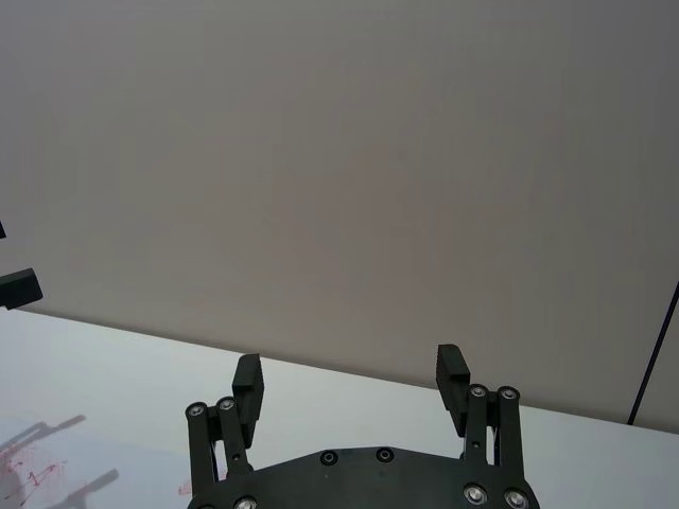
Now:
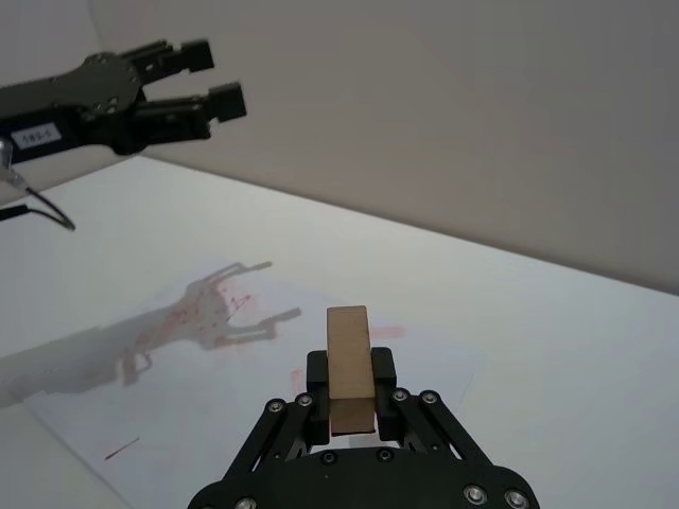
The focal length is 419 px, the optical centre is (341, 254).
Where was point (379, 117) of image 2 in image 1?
[195, 253]
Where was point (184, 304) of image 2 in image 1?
out of view
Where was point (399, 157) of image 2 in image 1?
[218, 288]
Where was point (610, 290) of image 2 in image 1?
[405, 392]
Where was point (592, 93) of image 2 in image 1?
[366, 239]
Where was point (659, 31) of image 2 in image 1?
[400, 199]
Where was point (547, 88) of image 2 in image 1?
[334, 234]
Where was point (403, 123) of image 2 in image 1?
[219, 259]
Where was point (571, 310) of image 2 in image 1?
[376, 418]
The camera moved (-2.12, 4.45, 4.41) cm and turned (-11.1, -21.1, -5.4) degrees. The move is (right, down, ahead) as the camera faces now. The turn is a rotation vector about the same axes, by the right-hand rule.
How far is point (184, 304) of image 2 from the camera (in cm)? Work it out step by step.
In image 1: out of view, so can't triangulate
Estimated depth ≈ 39.1 cm
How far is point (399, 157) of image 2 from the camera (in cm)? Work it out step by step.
In image 1: (218, 288)
Lens distortion: small
Without the rotation = (218, 288) rotated by (11.1, 21.1, 5.4) degrees = (377, 202)
Shift in y = 202 - 157 = 45 px
Pixels from centre = 202 - 254 = -52 px
Depth = (focal length × move down - pixels from centre × move ahead) / shift = (419 × 4.45 - (-52) × 4.41) / 45 = (1864.55 - (-229.32)) / 45 = 2093.87 / 45 = 46.5 cm
